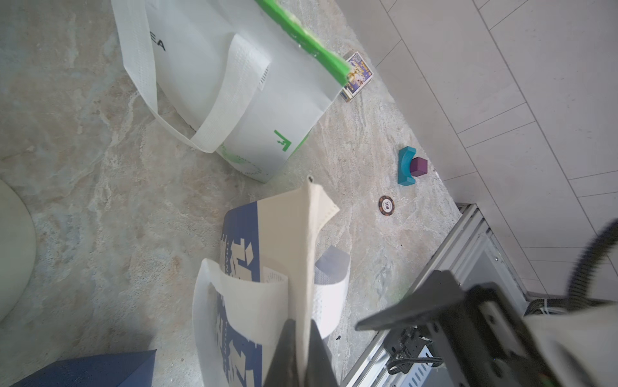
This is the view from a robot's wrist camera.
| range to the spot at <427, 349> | 430 millimetres |
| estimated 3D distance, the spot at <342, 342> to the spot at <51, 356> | 391 millimetres |
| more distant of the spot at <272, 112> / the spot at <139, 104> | the spot at <139, 104> |
